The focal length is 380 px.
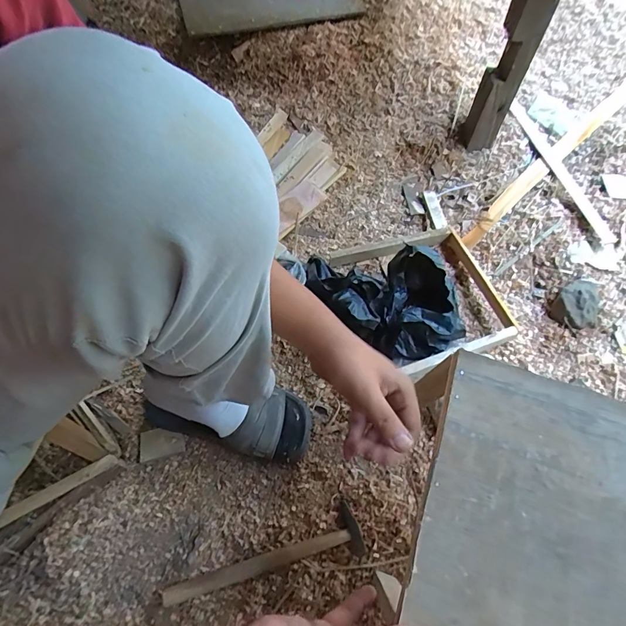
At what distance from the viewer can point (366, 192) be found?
0.872 metres

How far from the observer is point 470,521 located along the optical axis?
32.1 centimetres

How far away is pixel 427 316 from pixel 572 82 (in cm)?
99.1

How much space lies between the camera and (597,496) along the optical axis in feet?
1.087

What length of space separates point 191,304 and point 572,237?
33.35 inches

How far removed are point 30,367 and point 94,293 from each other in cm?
10.2

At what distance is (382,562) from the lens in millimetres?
534

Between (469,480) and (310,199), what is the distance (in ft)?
2.088

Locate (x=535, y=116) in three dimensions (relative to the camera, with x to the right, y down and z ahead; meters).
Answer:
(0.570, -0.504, 0.970)

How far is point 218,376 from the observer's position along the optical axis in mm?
371

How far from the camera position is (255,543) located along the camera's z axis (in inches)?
21.54

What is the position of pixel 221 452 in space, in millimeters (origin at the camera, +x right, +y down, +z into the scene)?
(-155, 235, 638)

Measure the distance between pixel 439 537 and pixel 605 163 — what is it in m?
0.972

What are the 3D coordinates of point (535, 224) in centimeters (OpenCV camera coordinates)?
(46.1, -18.3, 78.5)

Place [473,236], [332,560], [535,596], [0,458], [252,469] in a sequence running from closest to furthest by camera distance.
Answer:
[535,596], [0,458], [332,560], [252,469], [473,236]

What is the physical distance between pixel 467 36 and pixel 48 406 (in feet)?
4.530

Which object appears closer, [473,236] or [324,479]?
[324,479]

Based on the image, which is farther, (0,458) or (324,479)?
(324,479)

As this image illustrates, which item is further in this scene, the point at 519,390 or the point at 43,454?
the point at 43,454

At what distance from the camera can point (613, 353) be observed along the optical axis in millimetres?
683

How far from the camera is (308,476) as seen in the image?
1.918 feet

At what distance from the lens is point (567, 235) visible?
30.45 inches

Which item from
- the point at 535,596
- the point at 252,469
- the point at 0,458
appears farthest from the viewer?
the point at 252,469
